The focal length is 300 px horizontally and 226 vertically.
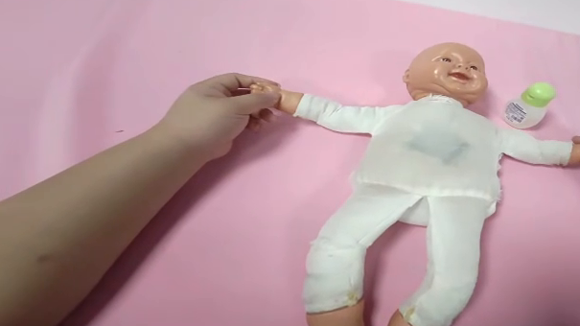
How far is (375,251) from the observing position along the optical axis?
1.059ft

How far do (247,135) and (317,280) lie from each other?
24.6cm

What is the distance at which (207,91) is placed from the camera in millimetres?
384

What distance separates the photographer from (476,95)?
12.44 inches

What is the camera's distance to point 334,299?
0.270m

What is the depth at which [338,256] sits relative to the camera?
0.276 meters

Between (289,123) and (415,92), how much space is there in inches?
6.94

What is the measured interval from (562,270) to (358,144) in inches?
12.11

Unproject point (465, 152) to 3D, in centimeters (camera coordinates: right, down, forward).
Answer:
(18.1, -1.1, 29.4)

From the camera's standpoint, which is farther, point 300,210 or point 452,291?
point 300,210

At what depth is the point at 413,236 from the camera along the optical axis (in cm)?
31.4

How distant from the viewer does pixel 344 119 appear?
15.73 inches

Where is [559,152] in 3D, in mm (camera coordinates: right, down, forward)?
(330, -9, 294)

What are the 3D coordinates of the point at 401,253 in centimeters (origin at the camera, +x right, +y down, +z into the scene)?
(10.8, 12.6, 31.3)

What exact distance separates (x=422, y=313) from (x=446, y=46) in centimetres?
39.1

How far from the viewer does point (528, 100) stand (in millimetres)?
310

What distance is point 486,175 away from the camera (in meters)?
0.288

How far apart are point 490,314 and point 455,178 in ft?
0.566

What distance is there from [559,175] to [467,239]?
0.693 ft
